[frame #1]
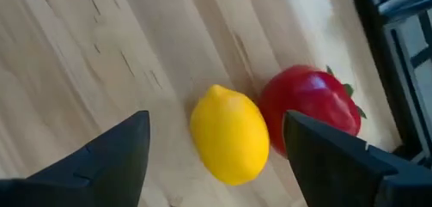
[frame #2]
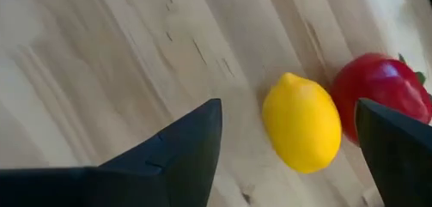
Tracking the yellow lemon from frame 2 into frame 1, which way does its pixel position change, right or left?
Left
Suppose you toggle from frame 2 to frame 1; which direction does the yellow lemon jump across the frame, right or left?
Left
